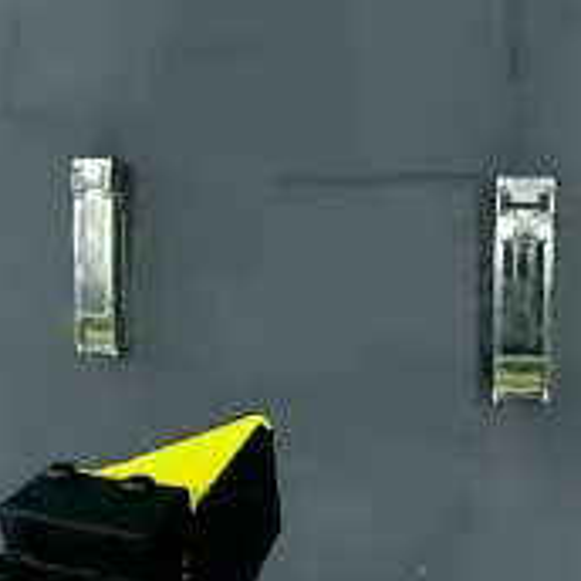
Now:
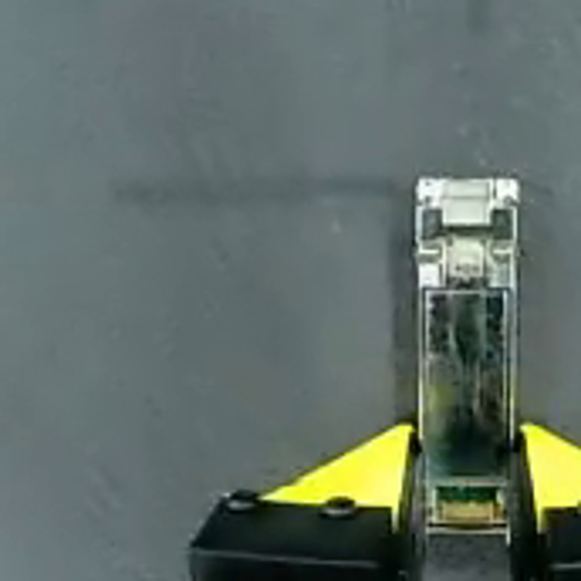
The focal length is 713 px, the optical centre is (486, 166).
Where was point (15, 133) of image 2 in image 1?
[203, 143]
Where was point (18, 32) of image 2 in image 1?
[202, 75]
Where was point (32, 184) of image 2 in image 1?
[217, 176]
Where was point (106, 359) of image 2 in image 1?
[271, 290]
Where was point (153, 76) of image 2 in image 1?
[309, 108]
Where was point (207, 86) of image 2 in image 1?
[347, 116]
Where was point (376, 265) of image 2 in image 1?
[455, 224]
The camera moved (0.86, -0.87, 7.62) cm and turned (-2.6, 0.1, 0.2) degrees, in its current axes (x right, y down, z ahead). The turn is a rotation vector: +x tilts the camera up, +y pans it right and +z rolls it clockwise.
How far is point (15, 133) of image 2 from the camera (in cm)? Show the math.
Match in image 1: (203, 143)
Lens distortion: too large to triangulate
Depth ≈ 11.3 cm
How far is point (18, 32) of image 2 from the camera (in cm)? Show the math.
Match in image 1: (202, 75)
Lens distortion: too large to triangulate
Depth ≈ 11.4 cm
